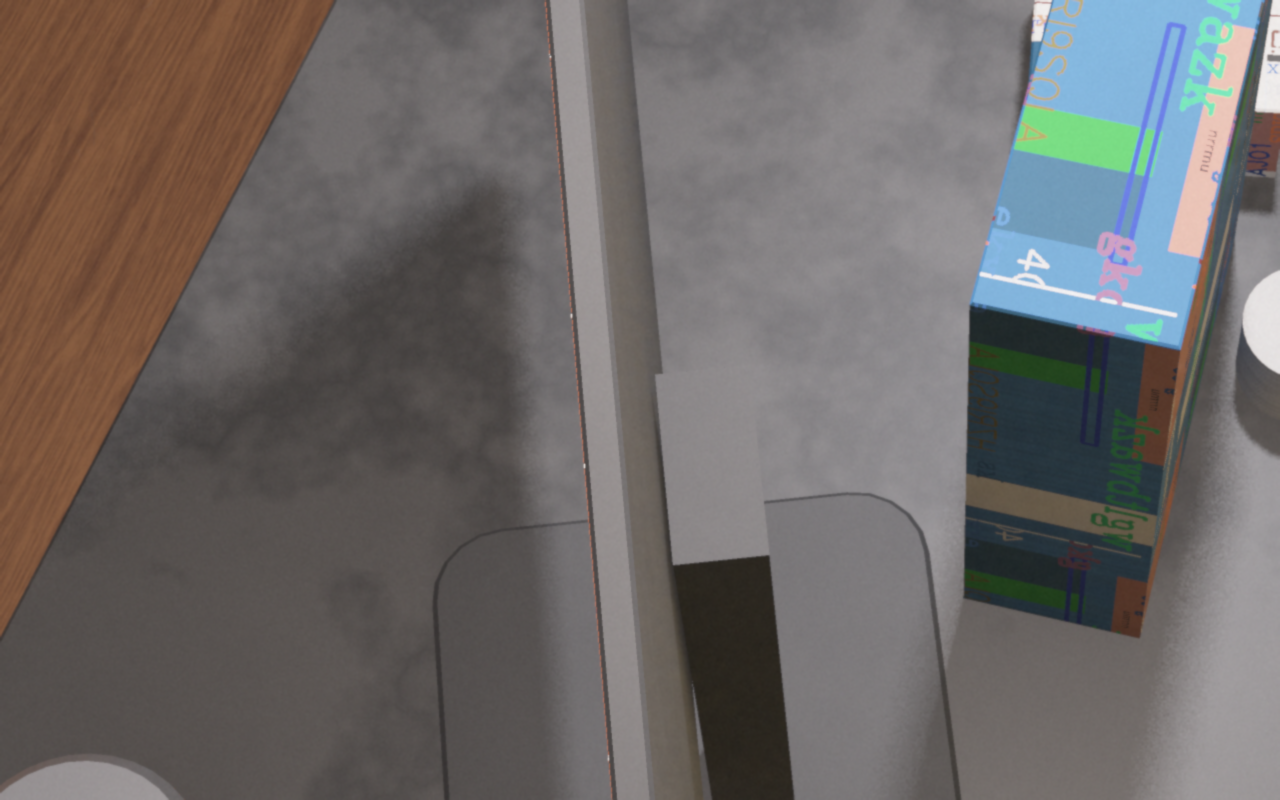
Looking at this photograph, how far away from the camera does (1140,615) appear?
3.883ft

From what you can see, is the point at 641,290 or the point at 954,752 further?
the point at 954,752

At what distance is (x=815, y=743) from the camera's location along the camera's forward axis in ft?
3.884

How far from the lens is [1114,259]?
1.019 meters

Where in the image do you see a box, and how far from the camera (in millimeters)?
(1103, 299), 1014 millimeters

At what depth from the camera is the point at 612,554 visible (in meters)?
0.690

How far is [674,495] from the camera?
3.052 ft

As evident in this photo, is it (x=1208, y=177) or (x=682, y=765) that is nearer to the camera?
(x=682, y=765)

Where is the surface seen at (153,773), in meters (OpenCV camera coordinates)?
(-0.160, 0.123, 1.173)

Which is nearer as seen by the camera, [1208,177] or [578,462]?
[1208,177]

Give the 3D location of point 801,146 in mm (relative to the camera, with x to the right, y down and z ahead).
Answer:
(58, -92, 1294)

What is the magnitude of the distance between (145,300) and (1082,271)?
3.863ft

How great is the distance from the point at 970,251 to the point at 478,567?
0.211m

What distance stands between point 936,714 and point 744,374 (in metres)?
0.275

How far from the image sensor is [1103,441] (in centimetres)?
107.3

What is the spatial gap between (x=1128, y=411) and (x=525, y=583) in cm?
25.4

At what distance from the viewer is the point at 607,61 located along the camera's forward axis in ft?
2.847

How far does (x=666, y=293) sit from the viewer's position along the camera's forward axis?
1272mm
